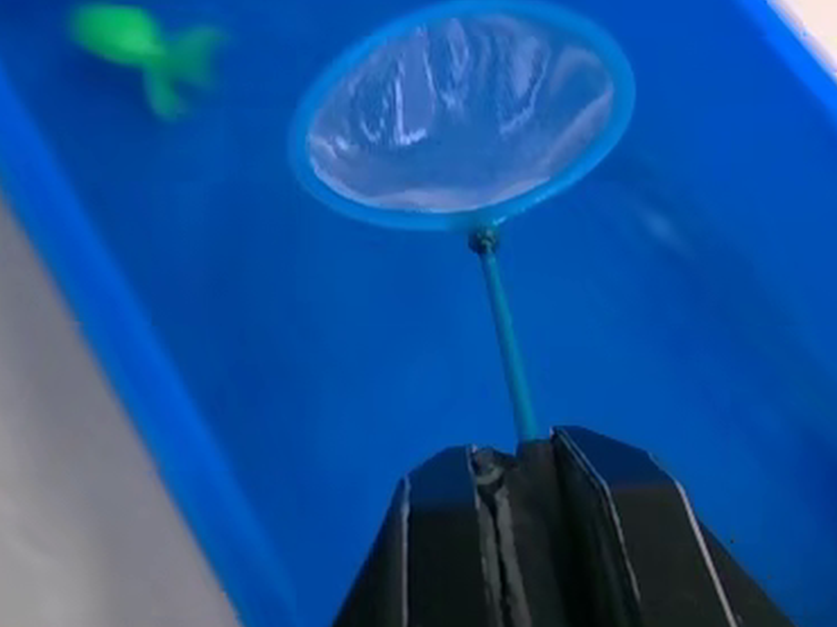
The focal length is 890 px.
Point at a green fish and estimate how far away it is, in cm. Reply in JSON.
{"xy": [116, 32], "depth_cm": 22.0}
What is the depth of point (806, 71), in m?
0.242
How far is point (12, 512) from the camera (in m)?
0.215
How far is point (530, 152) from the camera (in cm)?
19.0
